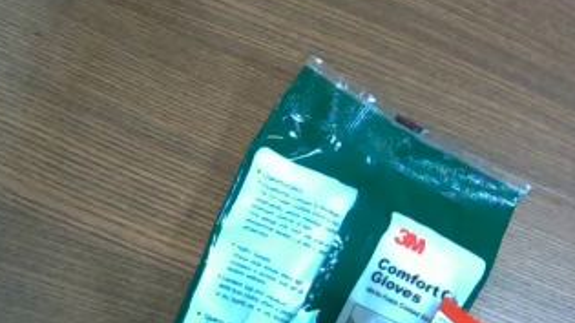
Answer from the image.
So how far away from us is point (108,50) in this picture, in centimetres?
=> 25.7 centimetres
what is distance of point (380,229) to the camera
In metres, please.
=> 0.285 metres
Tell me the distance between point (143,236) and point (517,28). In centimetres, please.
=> 21.7 centimetres
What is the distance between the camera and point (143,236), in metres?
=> 0.264 metres
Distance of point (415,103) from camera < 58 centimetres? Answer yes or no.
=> yes
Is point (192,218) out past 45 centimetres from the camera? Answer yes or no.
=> no
